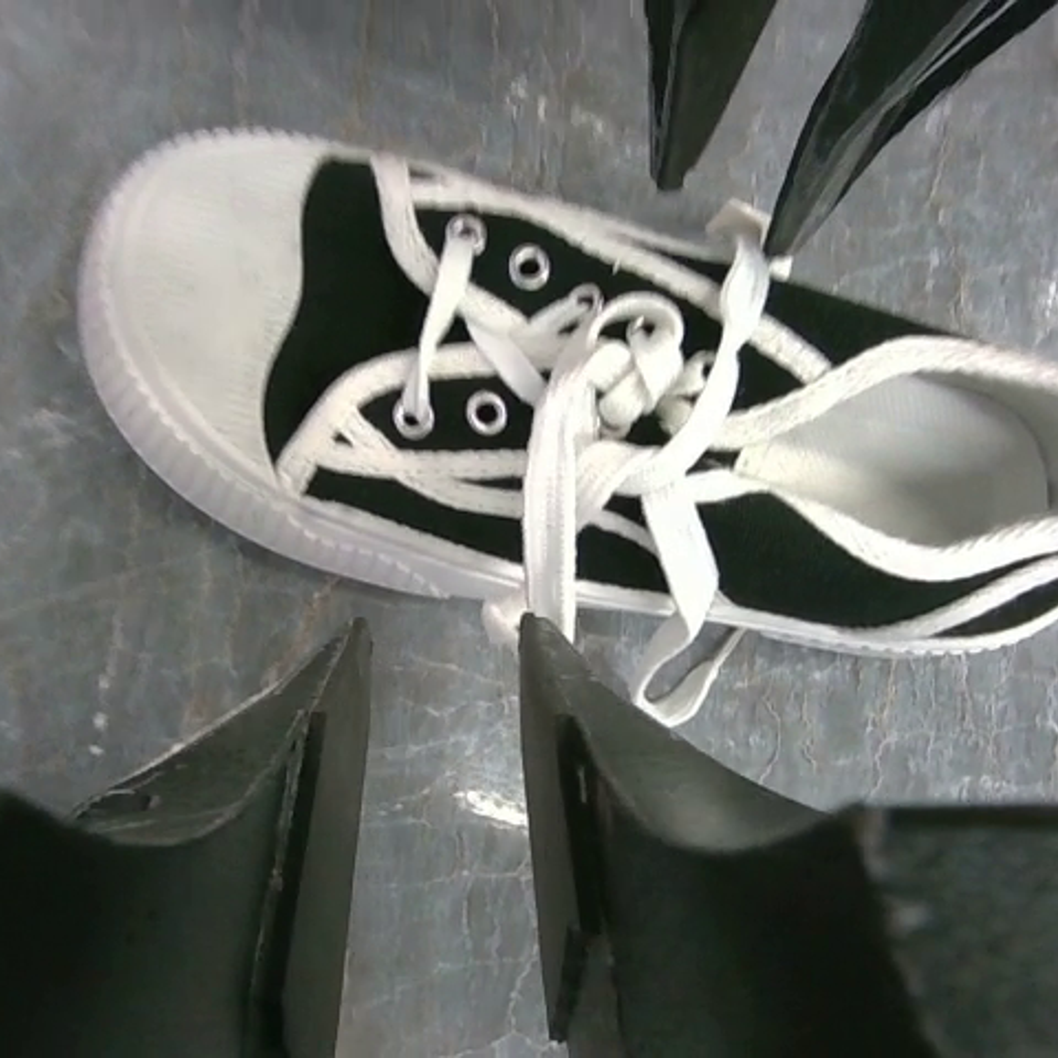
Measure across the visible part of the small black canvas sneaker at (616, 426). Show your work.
Real span ≈ 23.3 cm
Endpoints: (106, 205), (1054, 616)
Apparent span = √((1054 - 106)² + (616 - 205)²) = 1033 px
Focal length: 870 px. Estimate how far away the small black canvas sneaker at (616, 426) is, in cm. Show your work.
Distance = focal length × real span / apparent span = 870 × 23.3 / 1033 = 19.6 cm
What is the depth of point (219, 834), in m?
0.07
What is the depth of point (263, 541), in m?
0.21
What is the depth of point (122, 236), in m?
0.18
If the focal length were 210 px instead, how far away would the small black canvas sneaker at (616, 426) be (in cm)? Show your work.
Distance = focal length × real span / apparent span = 210 × 23.3 / 1033 = 4.7 cm
